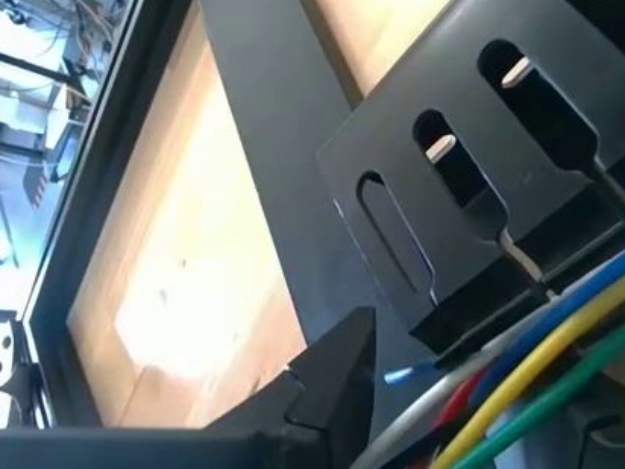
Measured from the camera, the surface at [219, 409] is 0.197 meters away.
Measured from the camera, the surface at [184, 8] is 0.264 meters away.
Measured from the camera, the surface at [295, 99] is 0.182 meters away.
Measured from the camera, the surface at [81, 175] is 0.300 meters away.
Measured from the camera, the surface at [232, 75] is 0.218 meters away.
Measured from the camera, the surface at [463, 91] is 0.091 meters away.
